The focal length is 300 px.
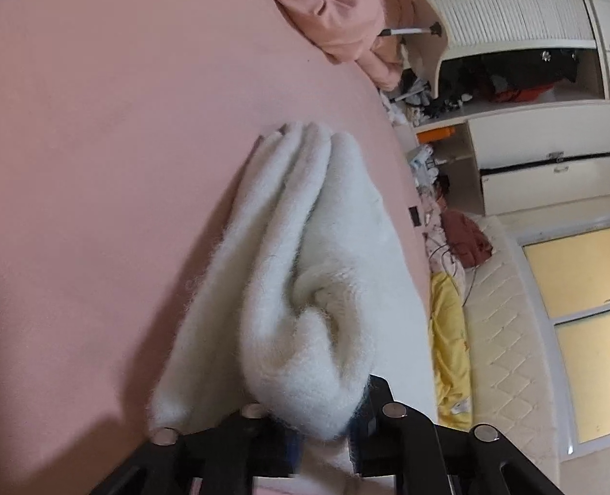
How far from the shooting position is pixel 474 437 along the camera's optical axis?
56 millimetres

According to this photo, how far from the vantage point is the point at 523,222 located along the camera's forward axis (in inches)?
57.29

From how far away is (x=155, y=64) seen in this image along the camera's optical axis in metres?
0.125

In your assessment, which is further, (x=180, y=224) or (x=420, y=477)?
(x=180, y=224)

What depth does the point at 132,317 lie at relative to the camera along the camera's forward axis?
0.315 feet

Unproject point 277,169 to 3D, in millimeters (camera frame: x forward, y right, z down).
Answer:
(173, -16, -46)

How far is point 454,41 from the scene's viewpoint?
106.0cm

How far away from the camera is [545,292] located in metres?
1.115

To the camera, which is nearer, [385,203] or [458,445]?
[458,445]

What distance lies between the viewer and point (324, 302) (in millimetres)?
110

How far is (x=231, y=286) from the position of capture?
118 mm

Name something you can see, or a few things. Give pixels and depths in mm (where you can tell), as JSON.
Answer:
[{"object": "yellow cloth", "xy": [448, 329], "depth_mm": 829}, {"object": "white fluffy garment", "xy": [303, 286], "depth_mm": 113}, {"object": "pink bed", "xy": [80, 165], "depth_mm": 86}, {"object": "white wardrobe", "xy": [540, 68]}]

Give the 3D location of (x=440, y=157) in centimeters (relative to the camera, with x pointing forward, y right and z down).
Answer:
(158.8, 79.4, -55.1)

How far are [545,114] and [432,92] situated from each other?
712 millimetres

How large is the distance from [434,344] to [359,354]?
0.835 meters

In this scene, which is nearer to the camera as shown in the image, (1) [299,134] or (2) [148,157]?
(2) [148,157]

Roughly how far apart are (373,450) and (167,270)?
4.04 inches

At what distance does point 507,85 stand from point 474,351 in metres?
1.379
